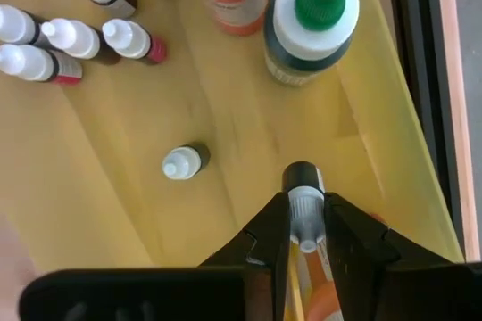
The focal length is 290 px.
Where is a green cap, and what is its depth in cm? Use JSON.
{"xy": [312, 17], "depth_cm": 8.9}
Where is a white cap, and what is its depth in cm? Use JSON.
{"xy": [181, 161], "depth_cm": 15.2}
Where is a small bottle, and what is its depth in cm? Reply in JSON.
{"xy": [136, 45], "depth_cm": 14.7}
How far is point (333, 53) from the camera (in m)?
0.102
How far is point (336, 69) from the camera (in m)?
0.189
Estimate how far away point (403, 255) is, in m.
0.064
